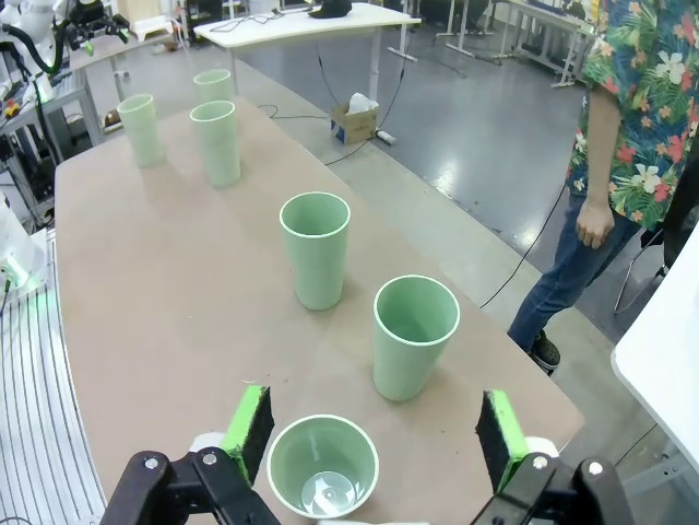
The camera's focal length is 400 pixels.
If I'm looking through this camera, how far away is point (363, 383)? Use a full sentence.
The distance from the camera to point (363, 383) comes out to 1.7 feet.
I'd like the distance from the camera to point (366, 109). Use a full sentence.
Point (366, 109) lies at roughly 8.2 feet from the camera.
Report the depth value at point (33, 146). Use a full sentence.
Point (33, 146) sits 6.7 feet from the camera.
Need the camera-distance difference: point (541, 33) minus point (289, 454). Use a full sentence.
Along the optical axis, point (541, 33) is offset behind point (289, 454) by 12.6 feet.
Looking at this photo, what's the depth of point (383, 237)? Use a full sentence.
The picture puts point (383, 237) at a depth of 2.3 feet.
